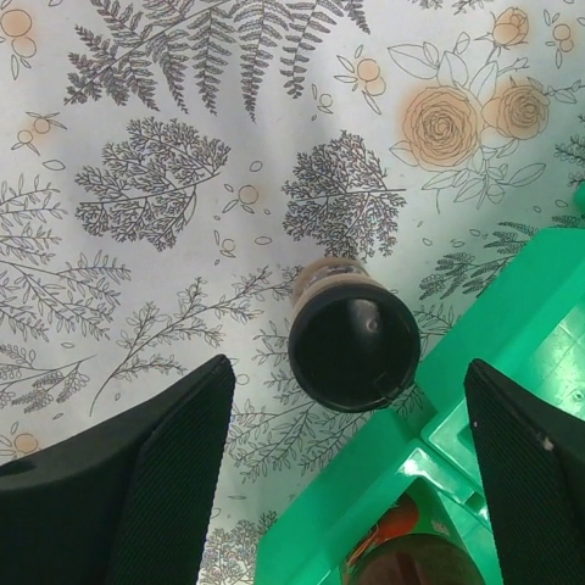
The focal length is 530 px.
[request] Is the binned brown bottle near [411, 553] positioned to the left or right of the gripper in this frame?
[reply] right
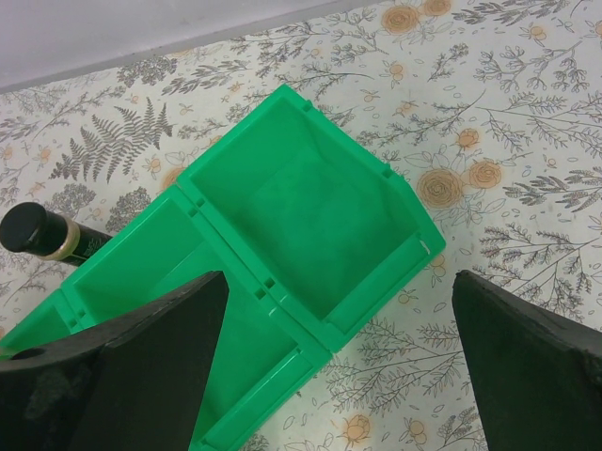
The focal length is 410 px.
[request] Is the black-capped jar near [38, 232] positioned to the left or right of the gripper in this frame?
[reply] left
